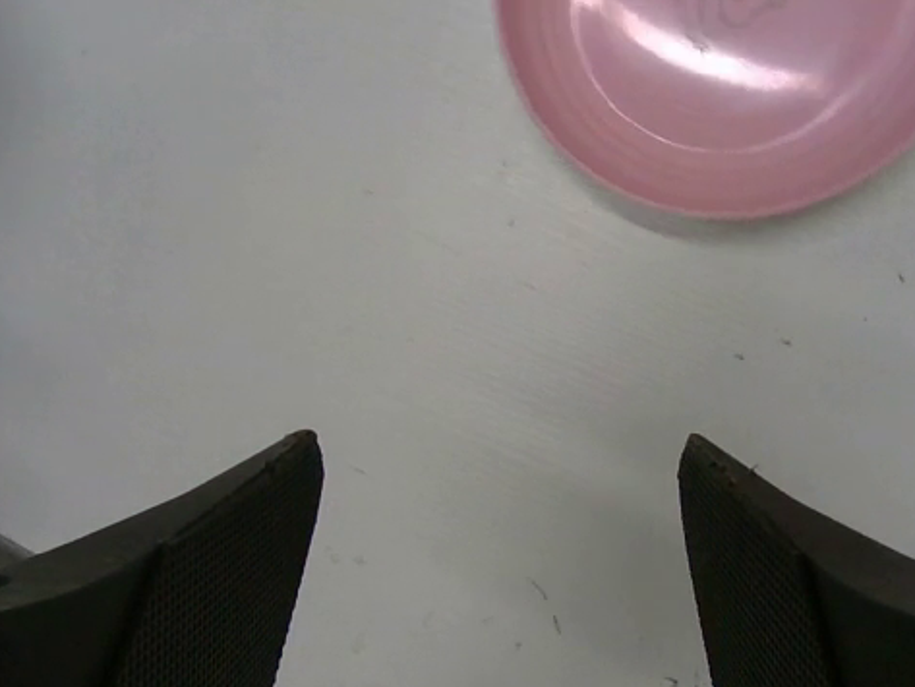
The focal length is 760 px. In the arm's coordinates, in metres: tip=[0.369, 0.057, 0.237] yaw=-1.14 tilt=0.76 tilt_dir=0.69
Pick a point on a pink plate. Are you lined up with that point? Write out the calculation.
Pink plate: pixel (730, 51)
Going straight down, the gripper lands at: (632, 323)
Offset right in the picture ≈ 0.041 m
Offset up in the picture ≈ 0.124 m
Picture right, in the arm's axes = (cos(yaw), sin(yaw)) = (cos(-1.14), sin(-1.14)) = (0.418, -0.909)
Picture up, in the arm's axes = (-sin(yaw), cos(yaw)) = (0.909, 0.418)
Move = offset right × picture right + offset up × picture up = 0.041 × (0.418, -0.909) + 0.124 × (0.909, 0.418) = (0.130, 0.015) m
Target = tip + move = (0.369, 0.057) + (0.130, 0.015) = (0.499, 0.072) m
Distance to move = √(0.130² + 0.015²) = 0.131 m
Lined up (within 0.02 m)? 0.131 ≥ 0.02, so no
